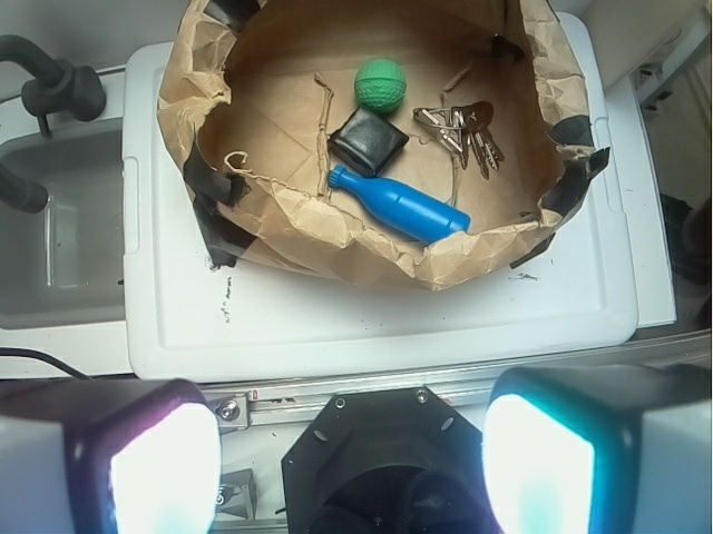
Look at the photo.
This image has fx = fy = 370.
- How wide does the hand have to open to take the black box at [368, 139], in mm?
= 46
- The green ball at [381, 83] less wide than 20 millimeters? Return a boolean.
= False
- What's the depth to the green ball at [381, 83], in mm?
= 269
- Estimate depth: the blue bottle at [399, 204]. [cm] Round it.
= 27
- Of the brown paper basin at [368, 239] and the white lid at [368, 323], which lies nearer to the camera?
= brown paper basin
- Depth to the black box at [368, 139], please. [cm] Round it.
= 28
